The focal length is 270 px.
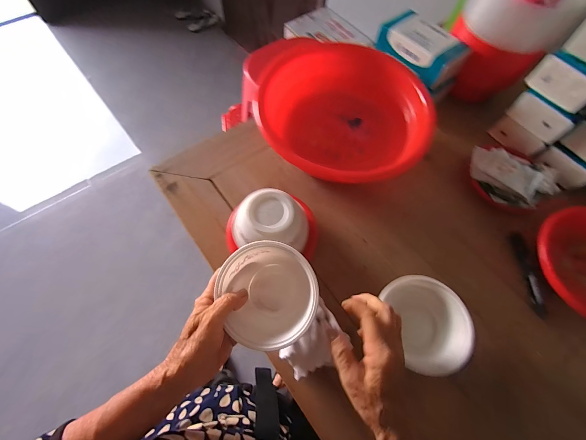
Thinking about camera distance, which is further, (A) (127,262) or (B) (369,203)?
(A) (127,262)

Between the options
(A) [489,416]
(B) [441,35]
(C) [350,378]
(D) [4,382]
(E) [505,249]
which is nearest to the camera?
(C) [350,378]

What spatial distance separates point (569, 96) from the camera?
0.42 metres

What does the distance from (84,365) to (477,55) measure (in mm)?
1666

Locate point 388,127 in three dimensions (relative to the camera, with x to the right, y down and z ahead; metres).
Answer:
(0.188, -0.181, 0.518)

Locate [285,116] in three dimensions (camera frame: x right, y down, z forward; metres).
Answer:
(-0.015, -0.198, 0.507)

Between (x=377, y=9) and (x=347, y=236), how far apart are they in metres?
1.10

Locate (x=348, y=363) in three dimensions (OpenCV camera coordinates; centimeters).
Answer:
(5.5, 14.3, 26.6)

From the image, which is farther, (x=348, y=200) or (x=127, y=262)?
(x=127, y=262)

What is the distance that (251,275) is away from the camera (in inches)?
13.39

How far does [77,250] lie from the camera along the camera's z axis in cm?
131.4

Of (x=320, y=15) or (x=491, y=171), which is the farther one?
(x=320, y=15)

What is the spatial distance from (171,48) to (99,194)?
122.6cm

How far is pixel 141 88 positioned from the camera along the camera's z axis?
76.01 inches

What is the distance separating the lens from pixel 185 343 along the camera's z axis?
0.860 ft

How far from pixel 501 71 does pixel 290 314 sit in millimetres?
614

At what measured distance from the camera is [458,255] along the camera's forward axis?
455 millimetres

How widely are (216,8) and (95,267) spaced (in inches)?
78.01

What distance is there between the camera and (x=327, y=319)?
0.38m

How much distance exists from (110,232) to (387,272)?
4.708 ft

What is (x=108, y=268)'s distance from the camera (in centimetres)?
128.6

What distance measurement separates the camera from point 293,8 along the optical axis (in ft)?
4.40

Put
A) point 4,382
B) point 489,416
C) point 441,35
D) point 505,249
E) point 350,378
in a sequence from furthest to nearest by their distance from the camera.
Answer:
point 4,382 > point 441,35 > point 505,249 > point 489,416 > point 350,378
